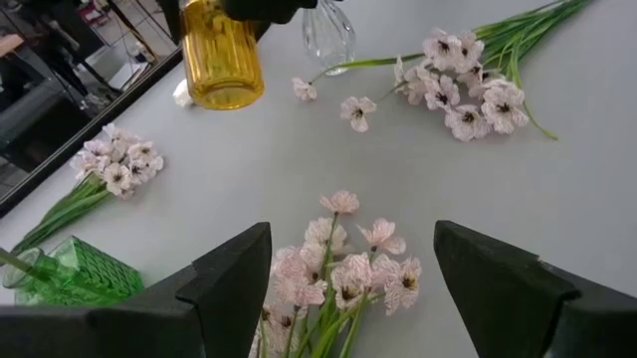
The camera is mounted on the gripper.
1. The yellow vase seen at [224, 79]: left or right of the hand? Use a full sentence.
Measured against the claw, the yellow vase seen at [224, 79] lies left.
2. What is the distance that the fingertips are from the pale blossom seen at [356, 107]? Use a full sentence.
Measured from the fingertips, the pale blossom seen at [356, 107] is 19.4 centimetres away.
3. Along the hand's up/down axis, how far is the yellow vase seen at [224, 79] from the gripper's pointing line? Use a full sentence.
In the gripper frame, the vertical correction needed to align with the yellow vase seen at [224, 79] is 4.6 centimetres up.
4. How much further along its pointing direction must the tool tip go to reach the level of the yellow vase seen at [224, 79]? Use a full sentence.
The gripper's remaining advance to be level with the yellow vase seen at [224, 79] is 15.3 centimetres.
